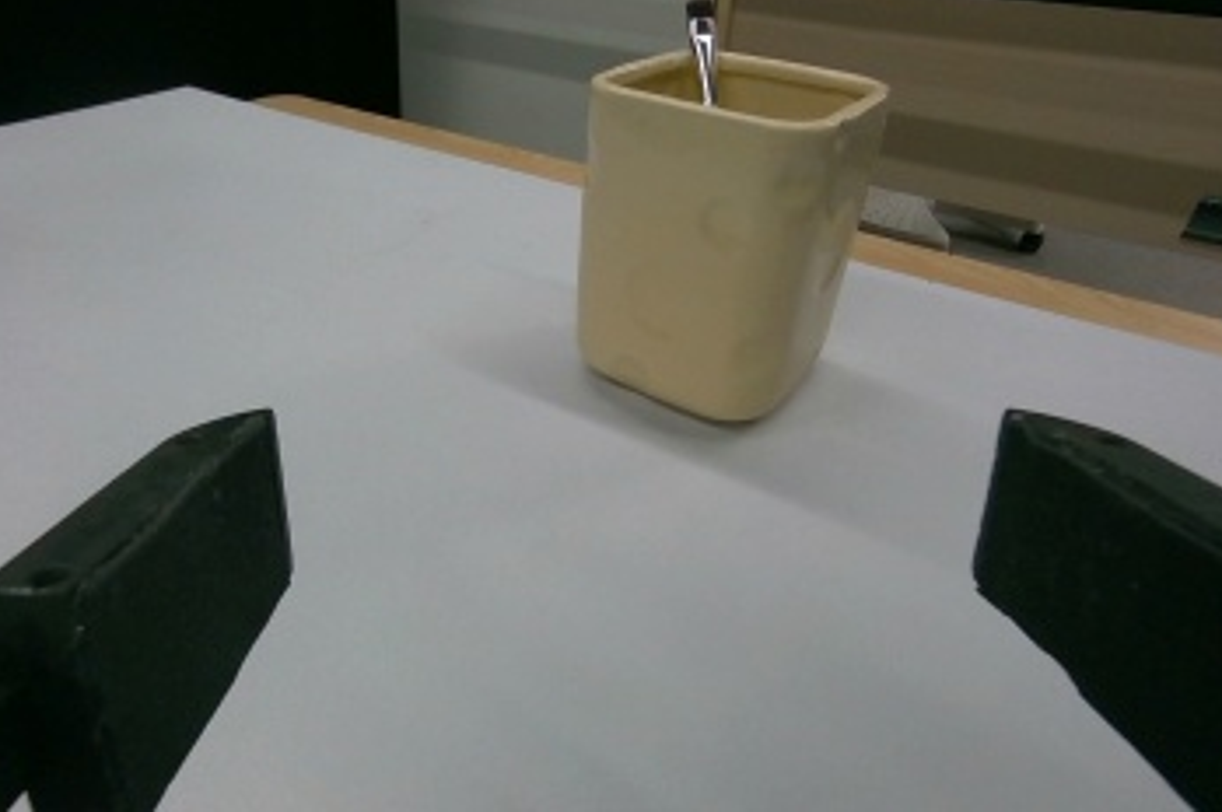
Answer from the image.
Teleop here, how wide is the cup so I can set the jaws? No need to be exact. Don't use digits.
Four inches.
